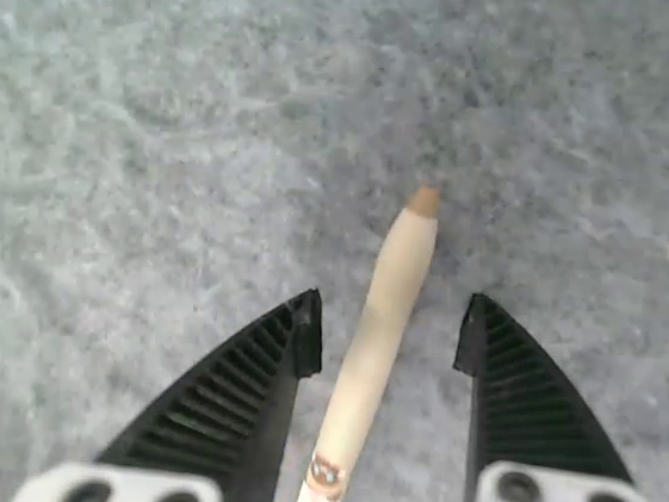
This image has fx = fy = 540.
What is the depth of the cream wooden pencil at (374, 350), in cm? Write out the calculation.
Physical size ≈ 1.1 cm
Endpoints: (352, 343), (395, 357)
Size in the image = √((395 - 352)² + (357 - 343)²) = 45 px
Distance from the camera = focal length × physical size / size in the image = 540 × 1.1 / 45 = 13.2 cm
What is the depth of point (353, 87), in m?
0.119
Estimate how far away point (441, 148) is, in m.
0.119
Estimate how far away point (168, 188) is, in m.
0.129
